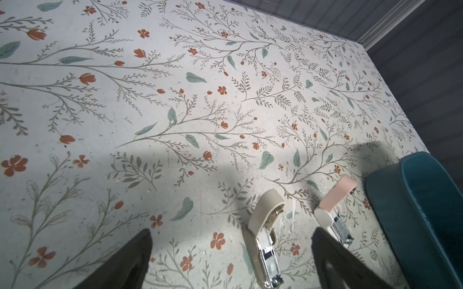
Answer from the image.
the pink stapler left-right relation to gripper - right
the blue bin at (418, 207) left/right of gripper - right
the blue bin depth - 0.23 m
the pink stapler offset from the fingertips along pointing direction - 0.10 m
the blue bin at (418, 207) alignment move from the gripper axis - 0.27 m right / 0.09 m down
